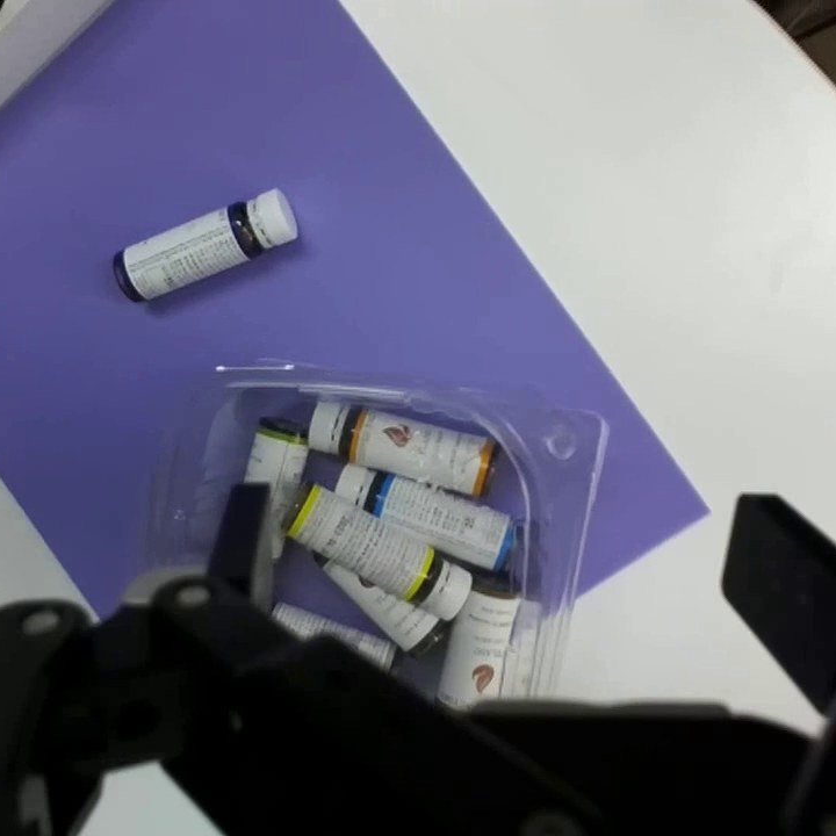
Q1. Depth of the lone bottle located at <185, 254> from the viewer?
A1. roughly 35.4 cm

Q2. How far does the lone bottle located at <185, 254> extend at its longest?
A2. roughly 8.0 cm

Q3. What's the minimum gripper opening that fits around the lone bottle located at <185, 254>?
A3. roughly 2.4 cm

